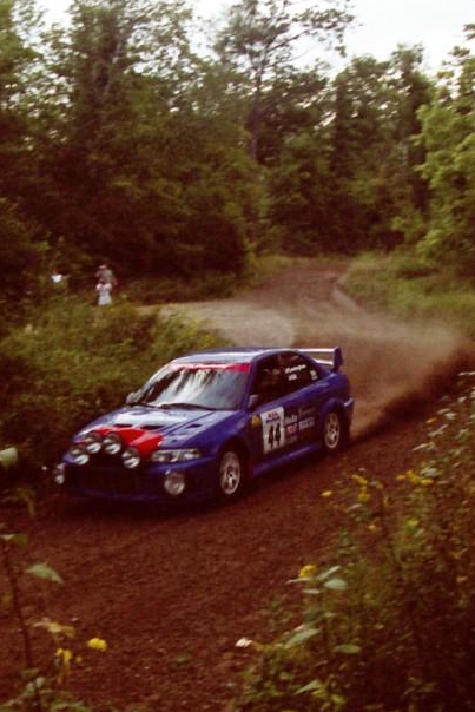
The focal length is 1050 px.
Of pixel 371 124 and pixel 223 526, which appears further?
pixel 371 124

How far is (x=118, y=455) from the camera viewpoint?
39.3 ft

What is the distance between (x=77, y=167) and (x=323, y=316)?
11.4 m

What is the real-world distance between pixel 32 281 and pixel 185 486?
8.98m

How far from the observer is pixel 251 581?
927 cm

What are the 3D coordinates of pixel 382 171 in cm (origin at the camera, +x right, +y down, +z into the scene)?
(950, -1208, 6926)

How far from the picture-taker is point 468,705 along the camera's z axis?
5.60 meters

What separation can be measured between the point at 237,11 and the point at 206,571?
5353 centimetres

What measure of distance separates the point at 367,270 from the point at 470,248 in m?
14.1

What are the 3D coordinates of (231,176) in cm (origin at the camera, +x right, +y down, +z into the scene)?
(-27, -800, 4685)

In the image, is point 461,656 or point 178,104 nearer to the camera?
point 461,656

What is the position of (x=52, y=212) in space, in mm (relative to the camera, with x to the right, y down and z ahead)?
(-6904, -5340, 39031)

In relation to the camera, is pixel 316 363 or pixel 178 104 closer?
pixel 316 363

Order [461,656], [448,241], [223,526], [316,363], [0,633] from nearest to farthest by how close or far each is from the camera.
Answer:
[461,656]
[0,633]
[223,526]
[316,363]
[448,241]

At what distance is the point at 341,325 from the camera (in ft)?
105

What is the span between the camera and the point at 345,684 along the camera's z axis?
19.3 feet

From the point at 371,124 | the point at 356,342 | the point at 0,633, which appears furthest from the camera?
the point at 371,124

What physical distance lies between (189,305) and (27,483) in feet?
78.3

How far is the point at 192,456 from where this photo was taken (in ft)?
39.2

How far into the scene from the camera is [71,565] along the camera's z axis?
1013cm

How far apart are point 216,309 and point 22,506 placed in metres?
24.3

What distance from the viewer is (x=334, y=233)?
218 feet

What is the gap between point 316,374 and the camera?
14884 millimetres
